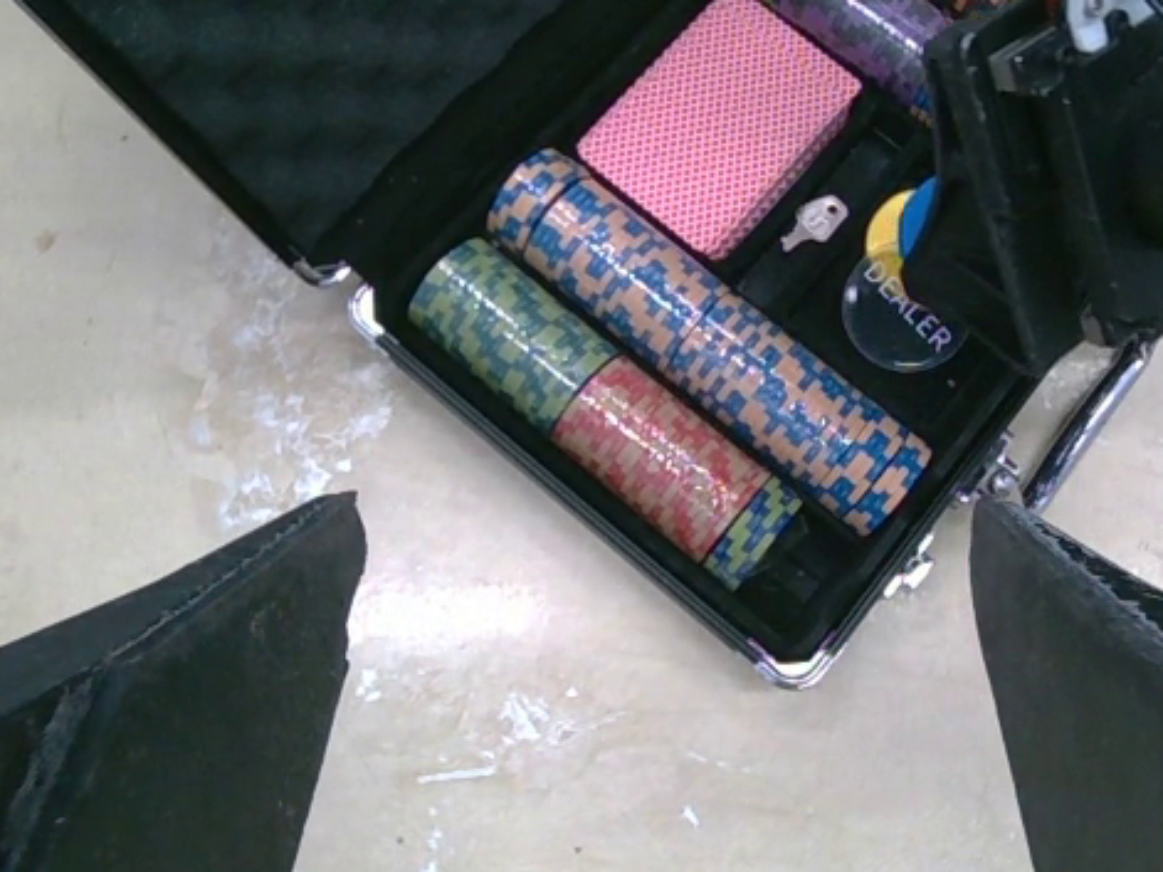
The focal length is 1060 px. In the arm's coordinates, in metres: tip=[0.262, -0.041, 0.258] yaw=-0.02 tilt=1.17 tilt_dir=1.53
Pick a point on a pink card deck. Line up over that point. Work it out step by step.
Pink card deck: pixel (719, 127)
Going straight down, the gripper lands at: (654, 630)
Error right in the picture ~ 0.020 m
Error up in the picture ~ 0.185 m
Picture right, in the arm's axes = (cos(yaw), sin(yaw)) = (cos(-0.02), sin(-0.02)) = (1.000, -0.020)
Picture up, in the arm's axes = (-sin(yaw), cos(yaw)) = (0.020, 1.000)
Move = error right * picture right + error up * picture up = 0.020 * (1.000, -0.020) + 0.185 * (0.020, 1.000) = (0.024, 0.185) m
New position = tip + move = (0.262, -0.041) + (0.024, 0.185) = (0.286, 0.144) m
Length of the move = sqrt(0.024**2 + 0.185**2) = 0.187 m
Lined up already (within 0.02 m)? 0.187 >= 0.02, so no
